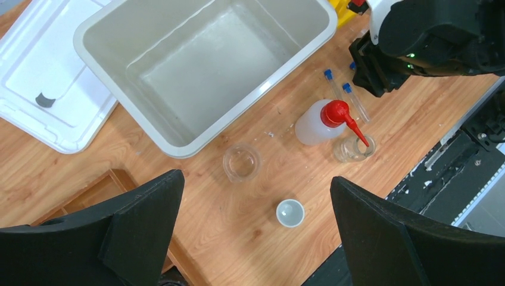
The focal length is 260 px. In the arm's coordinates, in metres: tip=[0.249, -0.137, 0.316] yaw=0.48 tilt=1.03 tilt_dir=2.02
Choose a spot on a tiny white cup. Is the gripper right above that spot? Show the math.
Tiny white cup: at (290, 211)
Where the gripper would land: (248, 184)
Offset right in the image ≈ 0.070 m
Offset up in the image ≈ -0.044 m
Image right, in the arm's axes = (cos(yaw), sin(yaw)) = (cos(0.48), sin(0.48)) = (0.887, 0.462)
Image up, in the arm's axes = (-sin(yaw), cos(yaw)) = (-0.462, 0.887)
Move = offset right × image right + offset up × image up = 0.070 × (0.887, 0.462) + (-0.044) × (-0.462, 0.887) = (0.082, -0.007) m
Target = tip + move = (0.249, -0.137) + (0.082, -0.007) = (0.331, -0.144) m
Length of the move = √(0.082² + (-0.007)²) = 0.082 m
Lined up (within 0.02 m)? 0.082 ≥ 0.02, so no
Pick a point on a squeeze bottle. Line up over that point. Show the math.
Squeeze bottle: at (320, 126)
Where the gripper would land: (248, 184)
Offset right in the image ≈ 0.097 m
Offset up in the image ≈ 0.080 m
Image right, in the arm's axes = (cos(yaw), sin(yaw)) = (cos(0.48), sin(0.48)) = (0.887, 0.462)
Image up, in the arm's axes = (-sin(yaw), cos(yaw)) = (-0.462, 0.887)
Move = offset right × image right + offset up × image up = 0.097 × (0.887, 0.462) + 0.080 × (-0.462, 0.887) = (0.049, 0.116) m
Target = tip + move = (0.249, -0.137) + (0.049, 0.116) = (0.298, -0.021) m
Length of the move = √(0.049² + 0.116²) = 0.126 m
Already lined up (within 0.02 m)? 0.126 ≥ 0.02, so no
